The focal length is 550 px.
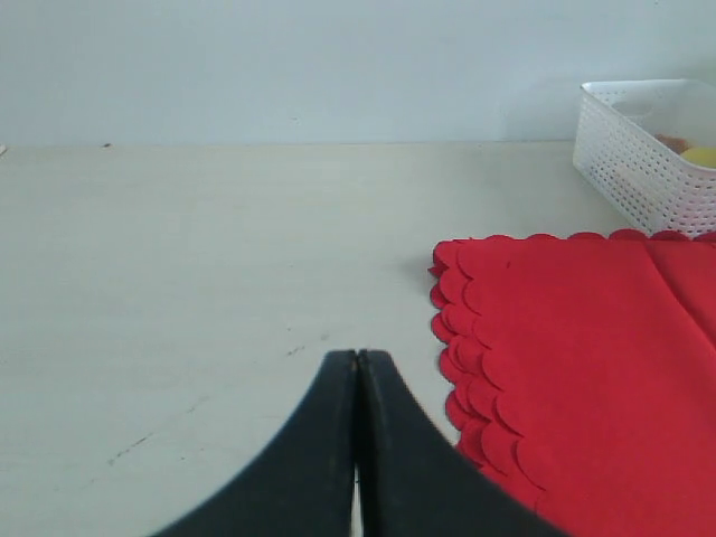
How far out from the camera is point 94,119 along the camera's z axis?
0.649m

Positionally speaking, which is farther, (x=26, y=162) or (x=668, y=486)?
(x=26, y=162)

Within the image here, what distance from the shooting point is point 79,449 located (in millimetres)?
328

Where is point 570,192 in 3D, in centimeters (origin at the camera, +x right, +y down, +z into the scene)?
(22.8, -5.4, 58.9)

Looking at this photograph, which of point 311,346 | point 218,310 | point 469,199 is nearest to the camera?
point 311,346

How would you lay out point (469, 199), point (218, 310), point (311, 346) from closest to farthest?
1. point (311, 346)
2. point (218, 310)
3. point (469, 199)

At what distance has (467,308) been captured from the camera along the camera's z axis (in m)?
0.421

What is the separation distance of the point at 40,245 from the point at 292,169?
0.261m

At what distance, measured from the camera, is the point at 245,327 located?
0.413 m

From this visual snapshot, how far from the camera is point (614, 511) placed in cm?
28.7

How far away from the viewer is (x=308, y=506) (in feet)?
0.208

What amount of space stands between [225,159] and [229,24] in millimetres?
147

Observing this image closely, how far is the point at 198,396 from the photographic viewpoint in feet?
1.180

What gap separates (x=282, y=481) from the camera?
69 mm

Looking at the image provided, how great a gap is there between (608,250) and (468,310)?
5.63 inches

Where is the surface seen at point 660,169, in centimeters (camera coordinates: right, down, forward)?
(26.7, -6.5, 48.7)

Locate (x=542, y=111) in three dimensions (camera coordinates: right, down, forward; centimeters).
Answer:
(22.9, -16.3, 68.2)

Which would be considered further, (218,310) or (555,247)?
(555,247)

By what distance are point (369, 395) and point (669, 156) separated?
47.3cm

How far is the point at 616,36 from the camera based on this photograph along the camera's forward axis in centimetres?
63.4

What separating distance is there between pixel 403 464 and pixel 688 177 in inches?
18.51

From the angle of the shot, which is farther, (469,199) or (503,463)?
(469,199)

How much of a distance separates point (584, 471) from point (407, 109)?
18.36 inches
